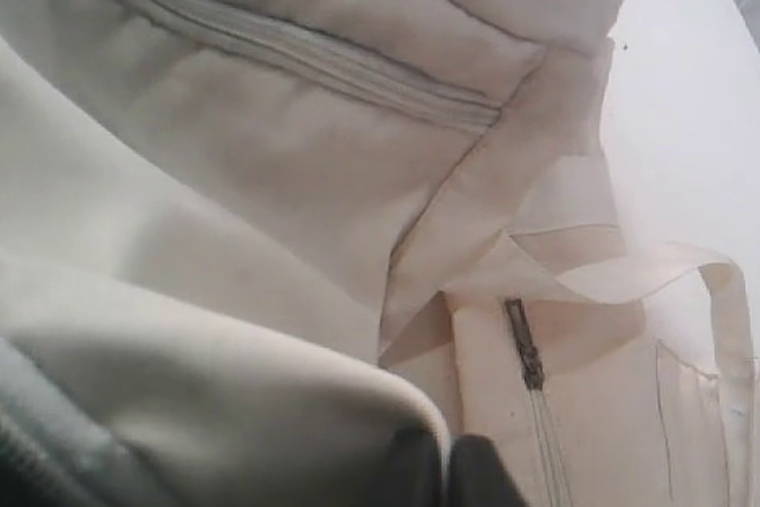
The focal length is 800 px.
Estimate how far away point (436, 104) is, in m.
0.279
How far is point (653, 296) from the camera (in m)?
0.415
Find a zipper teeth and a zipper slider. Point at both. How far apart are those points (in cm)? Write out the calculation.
Zipper teeth: pixel (340, 64), depth ≈ 25.9 cm
Zipper slider: pixel (513, 306), depth ≈ 34.3 cm
Offset in the image plane ≈ 10.3 cm
Depth offset = 34.3 - 25.9 = 8.4 cm
Distance = √(offset in the image plane² + depth offset²) = √(10.3² + 8.4²) = 13.3 cm
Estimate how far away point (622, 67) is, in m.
0.467
